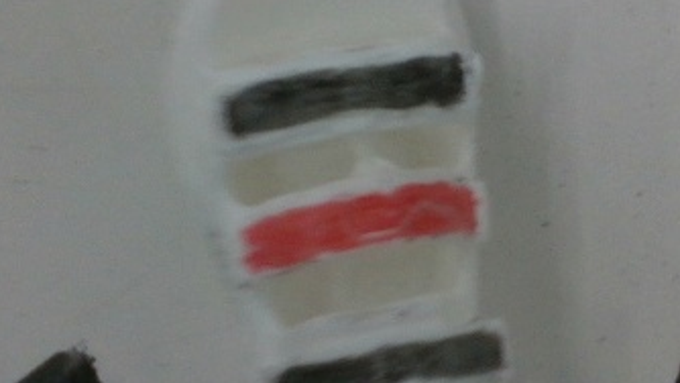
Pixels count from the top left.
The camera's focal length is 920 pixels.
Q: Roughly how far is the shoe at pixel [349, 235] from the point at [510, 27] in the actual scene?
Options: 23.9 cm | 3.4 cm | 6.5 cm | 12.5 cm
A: 6.5 cm
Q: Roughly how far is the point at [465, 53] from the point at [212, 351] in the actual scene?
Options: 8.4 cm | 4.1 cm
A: 8.4 cm
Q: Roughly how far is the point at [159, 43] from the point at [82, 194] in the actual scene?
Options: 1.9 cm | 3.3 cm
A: 3.3 cm
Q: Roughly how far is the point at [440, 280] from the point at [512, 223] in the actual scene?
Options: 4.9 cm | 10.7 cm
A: 4.9 cm
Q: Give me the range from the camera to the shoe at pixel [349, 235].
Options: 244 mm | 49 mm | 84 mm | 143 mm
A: 143 mm
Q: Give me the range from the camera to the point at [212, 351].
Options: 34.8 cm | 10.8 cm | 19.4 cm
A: 19.4 cm
